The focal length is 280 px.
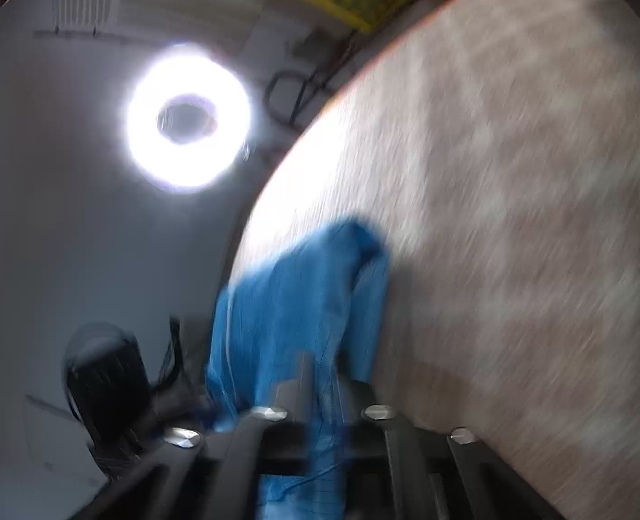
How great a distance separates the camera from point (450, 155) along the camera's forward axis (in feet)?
0.38

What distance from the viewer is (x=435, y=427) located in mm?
86

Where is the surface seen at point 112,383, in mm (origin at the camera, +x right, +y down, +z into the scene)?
(-160, 92, 157)

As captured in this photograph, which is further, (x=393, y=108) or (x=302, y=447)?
(x=393, y=108)

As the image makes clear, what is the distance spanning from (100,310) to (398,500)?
2555 millimetres

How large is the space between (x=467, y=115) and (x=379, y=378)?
0.436 ft

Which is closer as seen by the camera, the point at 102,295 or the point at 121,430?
the point at 121,430

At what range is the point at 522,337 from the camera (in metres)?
0.07

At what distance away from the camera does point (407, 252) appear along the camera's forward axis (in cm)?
12.9

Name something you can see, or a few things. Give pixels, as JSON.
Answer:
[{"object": "bright ring light", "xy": [189, 118]}, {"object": "blue garment", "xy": [303, 296]}]

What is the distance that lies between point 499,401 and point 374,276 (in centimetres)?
7.4

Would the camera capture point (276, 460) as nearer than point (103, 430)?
Yes

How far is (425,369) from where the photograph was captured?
0.10 meters

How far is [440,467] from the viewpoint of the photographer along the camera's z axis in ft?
0.19

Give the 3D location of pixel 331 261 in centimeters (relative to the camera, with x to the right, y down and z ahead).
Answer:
(0.5, 0.1, 12.8)

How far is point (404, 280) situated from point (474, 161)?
63 millimetres

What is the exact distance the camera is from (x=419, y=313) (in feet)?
0.37

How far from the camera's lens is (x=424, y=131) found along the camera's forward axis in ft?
0.45
